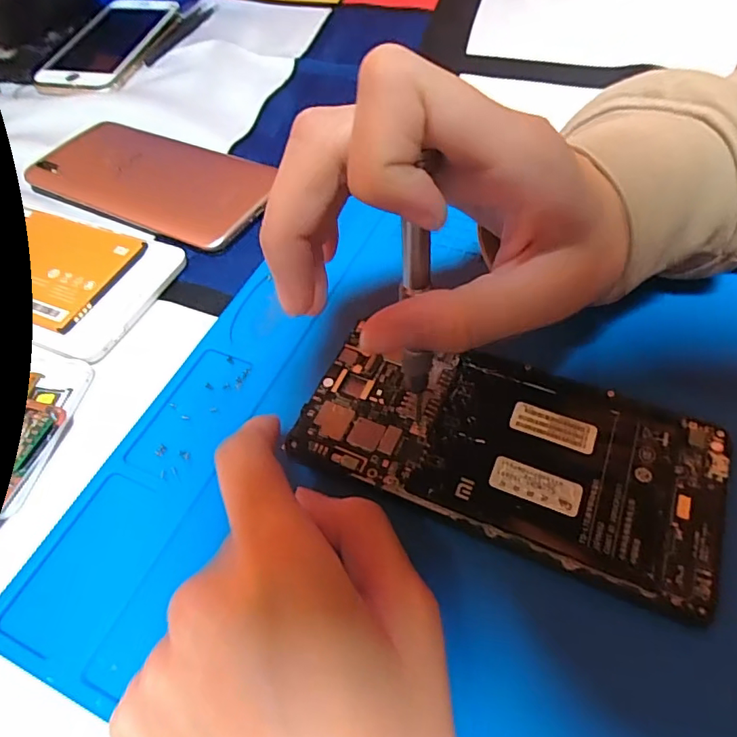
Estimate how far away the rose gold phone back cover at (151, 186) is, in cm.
31.1
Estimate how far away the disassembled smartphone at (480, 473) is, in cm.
19.3
